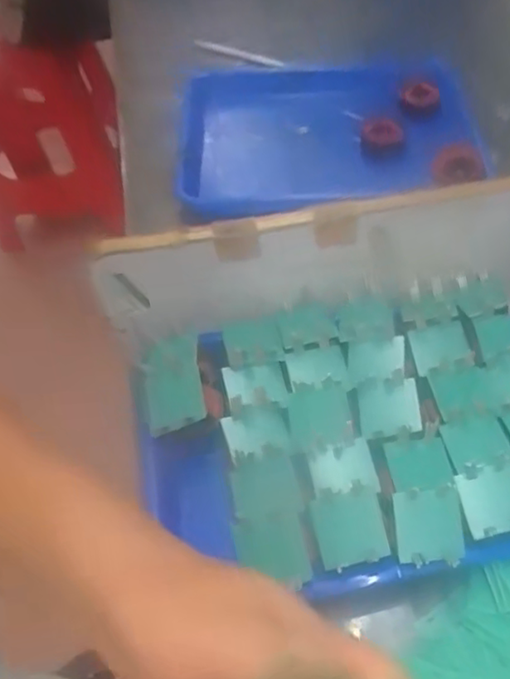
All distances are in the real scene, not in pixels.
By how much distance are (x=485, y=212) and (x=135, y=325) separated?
303 millimetres

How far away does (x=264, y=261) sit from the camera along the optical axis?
1.783ft

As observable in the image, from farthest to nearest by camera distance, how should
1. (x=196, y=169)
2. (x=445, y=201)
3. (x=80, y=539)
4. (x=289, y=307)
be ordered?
(x=196, y=169) → (x=289, y=307) → (x=445, y=201) → (x=80, y=539)

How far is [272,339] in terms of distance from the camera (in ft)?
1.730

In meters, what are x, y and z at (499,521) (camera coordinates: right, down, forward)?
(0.166, 0.124, 0.405)

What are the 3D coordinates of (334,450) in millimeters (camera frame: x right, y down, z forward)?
(59, 82, 463)

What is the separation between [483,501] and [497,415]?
0.081 meters

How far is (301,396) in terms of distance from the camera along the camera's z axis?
500 mm

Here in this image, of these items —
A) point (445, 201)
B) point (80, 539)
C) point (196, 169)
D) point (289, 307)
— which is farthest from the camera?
point (196, 169)

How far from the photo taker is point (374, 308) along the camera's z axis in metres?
0.534

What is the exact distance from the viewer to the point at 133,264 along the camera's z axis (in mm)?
530

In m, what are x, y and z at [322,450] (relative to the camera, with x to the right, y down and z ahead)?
(0.050, 0.082, 0.467)

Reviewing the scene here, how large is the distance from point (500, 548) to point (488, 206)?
0.276 m

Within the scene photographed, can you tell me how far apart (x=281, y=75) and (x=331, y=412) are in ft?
1.833

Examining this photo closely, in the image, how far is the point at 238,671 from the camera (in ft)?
0.699

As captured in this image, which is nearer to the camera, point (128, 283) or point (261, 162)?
point (128, 283)

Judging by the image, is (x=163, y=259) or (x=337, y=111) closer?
(x=163, y=259)

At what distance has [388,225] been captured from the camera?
524 mm

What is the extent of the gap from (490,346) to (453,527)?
15.9cm

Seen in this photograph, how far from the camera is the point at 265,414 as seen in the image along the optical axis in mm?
496

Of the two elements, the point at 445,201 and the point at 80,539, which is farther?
the point at 445,201

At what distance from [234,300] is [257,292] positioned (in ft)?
0.070

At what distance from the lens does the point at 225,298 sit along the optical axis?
1.857 feet
